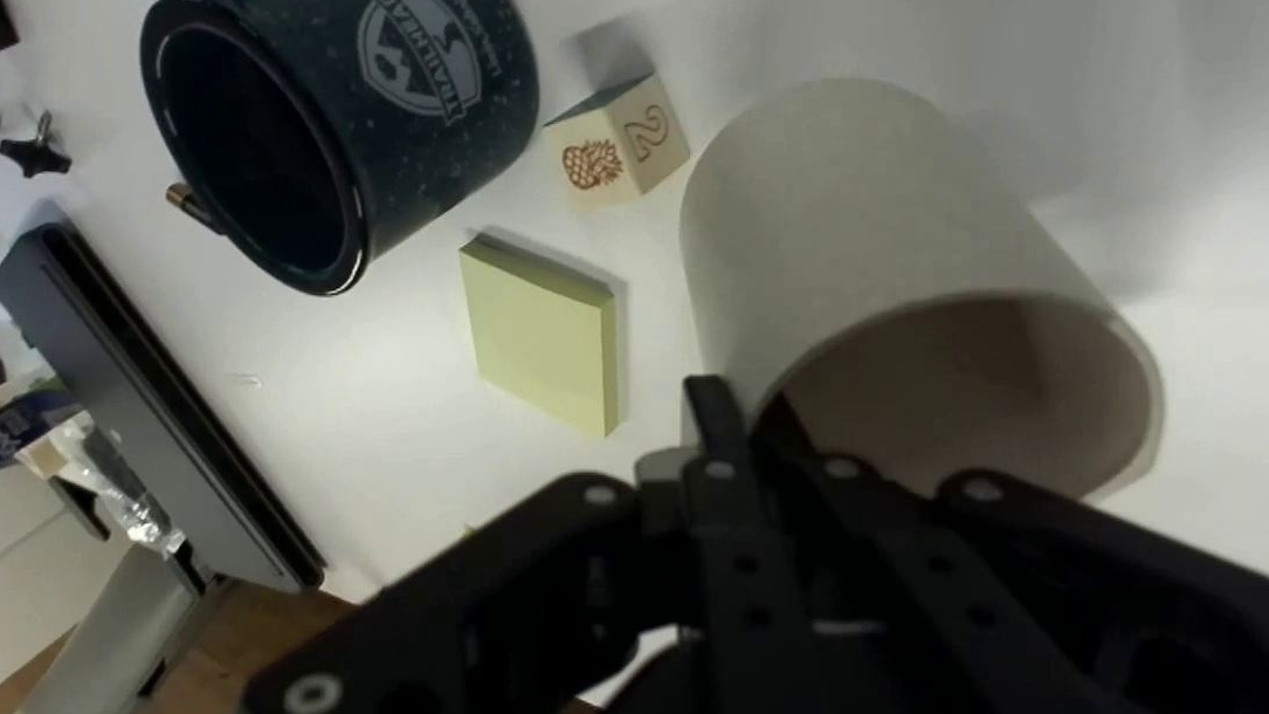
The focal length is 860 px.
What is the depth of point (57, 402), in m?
1.01
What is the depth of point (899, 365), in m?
0.21
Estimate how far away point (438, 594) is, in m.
0.10
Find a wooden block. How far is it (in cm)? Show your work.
Pixel: (619, 146)
Edges: (562, 170), (678, 117)
Size in pixels = √((678 − 562)² + (170 − 117)²) = 128 px
Actual size ≈ 4.1 cm
Depth = focal length × actual size / size in pixels = 860 × 4.1 / 128 = 27.5 cm
